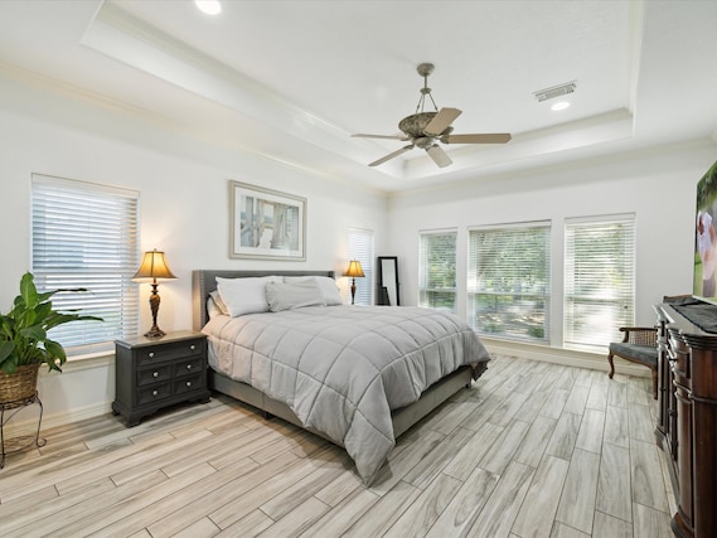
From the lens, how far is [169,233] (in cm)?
328

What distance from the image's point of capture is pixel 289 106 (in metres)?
3.54

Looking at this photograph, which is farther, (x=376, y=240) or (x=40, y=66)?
(x=376, y=240)

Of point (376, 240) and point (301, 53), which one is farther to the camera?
point (376, 240)

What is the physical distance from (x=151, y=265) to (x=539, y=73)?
3.90 meters

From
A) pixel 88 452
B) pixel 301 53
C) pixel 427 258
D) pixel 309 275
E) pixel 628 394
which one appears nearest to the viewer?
pixel 88 452

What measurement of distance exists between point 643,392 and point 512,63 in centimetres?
350

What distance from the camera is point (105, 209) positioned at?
2855 millimetres

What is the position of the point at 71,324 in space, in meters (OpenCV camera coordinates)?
(-2.43, 0.47, 2.67)

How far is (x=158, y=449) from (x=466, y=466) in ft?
6.96

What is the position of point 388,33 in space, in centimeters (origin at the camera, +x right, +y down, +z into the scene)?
(22, -178, 249)

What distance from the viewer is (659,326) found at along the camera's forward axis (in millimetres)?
2660

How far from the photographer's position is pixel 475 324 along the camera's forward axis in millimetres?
5406

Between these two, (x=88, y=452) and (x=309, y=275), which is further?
(x=309, y=275)

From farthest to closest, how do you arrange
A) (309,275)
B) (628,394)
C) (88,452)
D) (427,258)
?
(427,258) > (309,275) > (628,394) > (88,452)

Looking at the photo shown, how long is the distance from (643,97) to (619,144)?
3.73 feet

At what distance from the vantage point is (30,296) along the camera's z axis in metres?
2.11

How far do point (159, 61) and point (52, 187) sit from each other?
1334 millimetres

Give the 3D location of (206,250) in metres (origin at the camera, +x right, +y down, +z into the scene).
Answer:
(-1.71, -0.21, 3.61)

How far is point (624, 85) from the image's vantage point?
324 centimetres

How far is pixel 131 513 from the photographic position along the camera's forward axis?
1669mm

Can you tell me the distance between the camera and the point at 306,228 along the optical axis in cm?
480

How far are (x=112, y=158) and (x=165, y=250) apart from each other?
0.93 metres
